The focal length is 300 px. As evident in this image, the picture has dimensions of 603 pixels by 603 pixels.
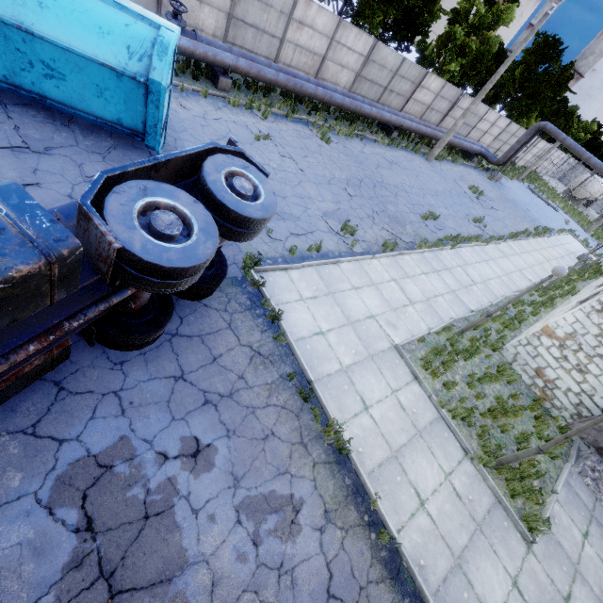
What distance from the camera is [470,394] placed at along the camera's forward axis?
336 inches

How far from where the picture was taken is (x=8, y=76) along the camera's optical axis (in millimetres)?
6457

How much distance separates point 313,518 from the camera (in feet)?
16.1

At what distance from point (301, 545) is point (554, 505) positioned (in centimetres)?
703

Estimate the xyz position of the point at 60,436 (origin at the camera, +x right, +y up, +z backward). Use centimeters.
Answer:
(-328, -184, -411)

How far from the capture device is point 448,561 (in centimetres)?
548

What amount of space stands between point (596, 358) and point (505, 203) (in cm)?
2044

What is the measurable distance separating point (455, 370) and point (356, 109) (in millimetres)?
15424

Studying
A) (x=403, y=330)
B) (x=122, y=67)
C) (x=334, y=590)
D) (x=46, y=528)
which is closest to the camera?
(x=46, y=528)

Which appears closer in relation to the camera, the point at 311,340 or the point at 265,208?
the point at 265,208

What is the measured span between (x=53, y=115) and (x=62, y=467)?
8.37 metres

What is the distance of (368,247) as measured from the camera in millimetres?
10773

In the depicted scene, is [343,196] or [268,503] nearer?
[268,503]

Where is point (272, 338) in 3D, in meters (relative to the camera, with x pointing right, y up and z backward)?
(-0.63, -0.82, -6.62)

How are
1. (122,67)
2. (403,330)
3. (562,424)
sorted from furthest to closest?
(562,424)
(403,330)
(122,67)

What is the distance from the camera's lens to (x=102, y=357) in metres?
4.90

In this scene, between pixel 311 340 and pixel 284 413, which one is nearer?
pixel 284 413

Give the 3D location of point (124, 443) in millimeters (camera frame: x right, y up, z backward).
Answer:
(-2568, -2061, -4383)

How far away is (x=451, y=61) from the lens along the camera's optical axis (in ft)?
79.8

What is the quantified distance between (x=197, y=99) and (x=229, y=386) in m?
11.3

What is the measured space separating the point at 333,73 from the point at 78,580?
22.6 meters

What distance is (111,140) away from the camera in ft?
25.8

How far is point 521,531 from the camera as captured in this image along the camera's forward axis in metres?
6.50
